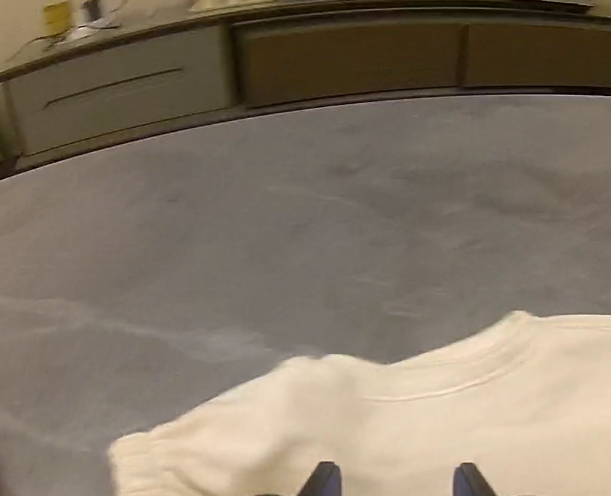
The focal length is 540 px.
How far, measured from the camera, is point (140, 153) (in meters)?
0.50

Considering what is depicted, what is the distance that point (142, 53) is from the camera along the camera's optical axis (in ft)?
4.30

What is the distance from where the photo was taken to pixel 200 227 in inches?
14.60

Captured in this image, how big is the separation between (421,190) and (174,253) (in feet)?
0.58

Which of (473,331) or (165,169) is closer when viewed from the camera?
(473,331)

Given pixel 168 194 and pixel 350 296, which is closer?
pixel 350 296

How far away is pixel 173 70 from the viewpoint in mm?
1347

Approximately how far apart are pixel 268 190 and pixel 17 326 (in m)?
0.20

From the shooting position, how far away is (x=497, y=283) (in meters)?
0.29

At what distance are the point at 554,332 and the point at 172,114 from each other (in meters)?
1.34

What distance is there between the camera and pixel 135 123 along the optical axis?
1407mm

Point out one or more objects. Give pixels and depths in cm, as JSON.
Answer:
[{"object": "cream sweatshirt", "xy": [538, 427], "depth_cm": 18.3}, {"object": "grey table", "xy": [320, 239], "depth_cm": 34.1}, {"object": "long sideboard", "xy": [320, 58], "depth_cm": 134.9}]

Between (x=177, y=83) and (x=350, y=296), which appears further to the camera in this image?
(x=177, y=83)

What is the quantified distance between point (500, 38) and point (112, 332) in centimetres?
137.6

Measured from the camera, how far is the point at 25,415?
24.7 centimetres

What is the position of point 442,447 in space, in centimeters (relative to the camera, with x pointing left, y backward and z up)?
(-4.9, -18.3, -7.2)

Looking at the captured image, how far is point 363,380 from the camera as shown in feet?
0.69

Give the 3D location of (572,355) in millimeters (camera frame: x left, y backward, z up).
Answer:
(-115, -212, -44)
